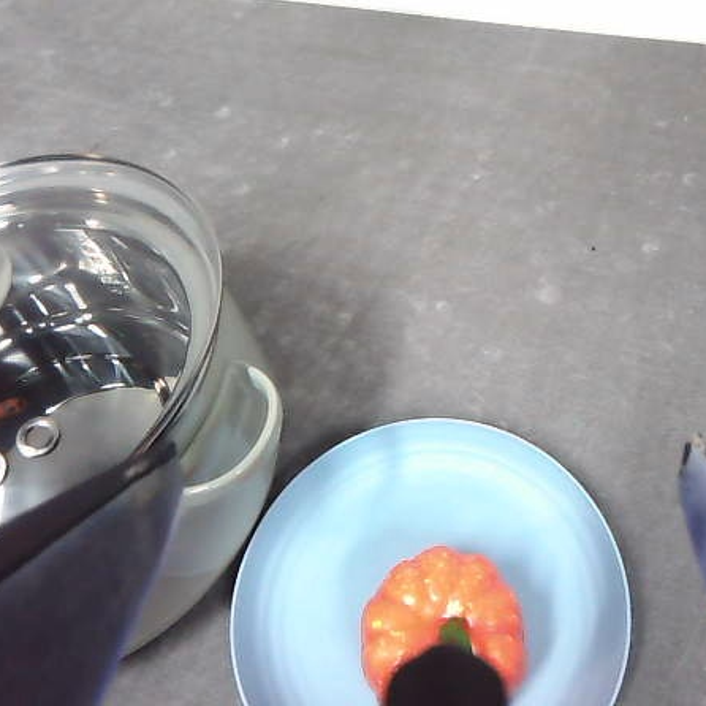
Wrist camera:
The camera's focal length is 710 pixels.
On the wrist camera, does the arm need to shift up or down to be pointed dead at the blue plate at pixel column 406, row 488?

down

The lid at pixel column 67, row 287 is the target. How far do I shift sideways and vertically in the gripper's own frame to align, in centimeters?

21.7 to the left, then 6.1 down

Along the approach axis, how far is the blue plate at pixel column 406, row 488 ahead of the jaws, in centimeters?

23.7

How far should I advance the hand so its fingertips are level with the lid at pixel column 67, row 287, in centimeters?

29.1

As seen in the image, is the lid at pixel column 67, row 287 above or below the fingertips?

above

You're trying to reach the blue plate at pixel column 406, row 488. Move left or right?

left

